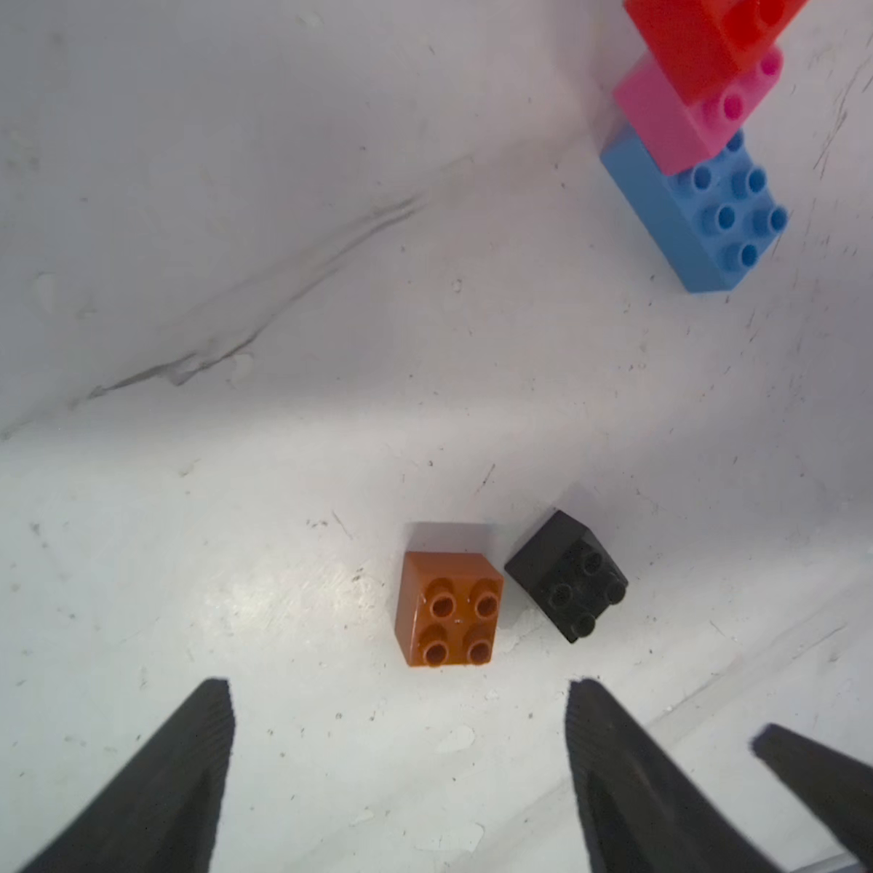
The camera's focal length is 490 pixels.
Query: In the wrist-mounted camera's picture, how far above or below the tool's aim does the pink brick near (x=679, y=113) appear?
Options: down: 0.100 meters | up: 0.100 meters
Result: up: 0.100 meters
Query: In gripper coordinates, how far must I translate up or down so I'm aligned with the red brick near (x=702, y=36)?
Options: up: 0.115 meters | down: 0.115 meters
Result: up: 0.115 meters
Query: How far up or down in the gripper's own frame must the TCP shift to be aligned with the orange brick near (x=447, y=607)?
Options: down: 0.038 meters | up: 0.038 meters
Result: down: 0.038 meters
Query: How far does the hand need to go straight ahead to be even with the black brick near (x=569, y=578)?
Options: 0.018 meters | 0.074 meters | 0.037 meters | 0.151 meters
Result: 0.074 meters
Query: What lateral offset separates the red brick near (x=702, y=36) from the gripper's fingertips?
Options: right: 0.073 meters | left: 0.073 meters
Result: right: 0.073 meters
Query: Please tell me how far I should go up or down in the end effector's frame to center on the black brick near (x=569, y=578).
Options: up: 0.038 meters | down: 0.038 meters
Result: down: 0.038 meters
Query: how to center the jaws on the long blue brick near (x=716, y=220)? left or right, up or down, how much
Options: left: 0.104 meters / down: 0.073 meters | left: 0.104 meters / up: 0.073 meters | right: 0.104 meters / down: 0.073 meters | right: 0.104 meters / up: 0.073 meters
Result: right: 0.104 meters / up: 0.073 meters
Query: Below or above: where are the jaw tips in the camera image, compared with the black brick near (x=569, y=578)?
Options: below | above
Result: below
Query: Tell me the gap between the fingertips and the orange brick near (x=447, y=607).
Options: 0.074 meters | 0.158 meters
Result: 0.074 meters
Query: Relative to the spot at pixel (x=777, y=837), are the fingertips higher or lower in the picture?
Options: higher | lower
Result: higher
